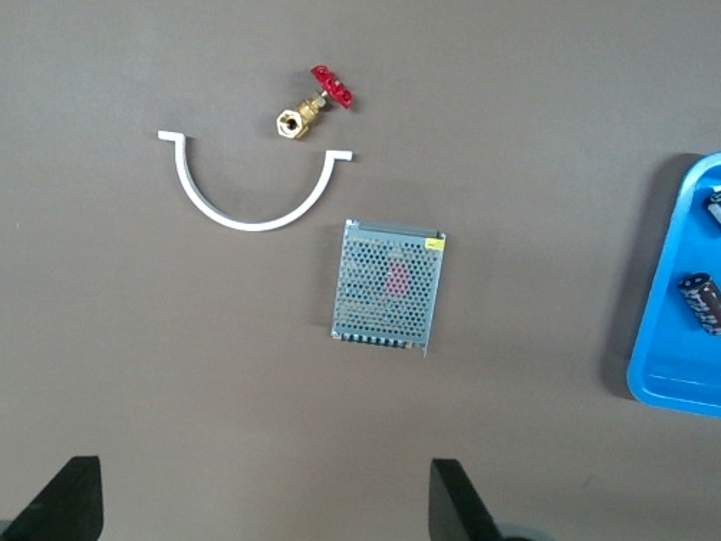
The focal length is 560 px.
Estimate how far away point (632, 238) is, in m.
0.577
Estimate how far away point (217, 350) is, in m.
0.627
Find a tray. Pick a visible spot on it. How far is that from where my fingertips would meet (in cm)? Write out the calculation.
Where the fingertips would meet: pixel (265, 488), depth ≈ 16.4 cm
Tray: pixel (661, 376), depth ≈ 59.8 cm
Forward = object depth - fingertip depth = 59.8 - 16.4 = 43.4 cm
Right of the fingertips ≈ 40.1 cm
Down from the fingertips ≈ 4.4 cm
Total distance = √(forward² + right² + down²) = √(43.4² + 40.1² + 4.4²) = 59.3 cm
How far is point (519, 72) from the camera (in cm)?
55.3
